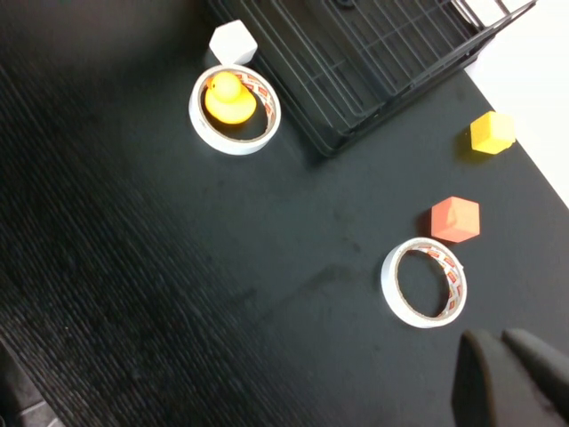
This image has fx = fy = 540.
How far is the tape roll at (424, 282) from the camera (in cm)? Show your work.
Physical span ≈ 9.2 cm
Opposite edges: (412, 238), (434, 326)
Apparent span = sqrt((434 - 412)^2 + (326 - 238)^2) = 91 px
Distance from the camera = focal length * physical span / apparent span = 540 * 9.2 / 91 = 54.6 cm
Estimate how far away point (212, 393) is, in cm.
46.4
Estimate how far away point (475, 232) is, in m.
0.576
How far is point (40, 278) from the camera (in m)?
0.441
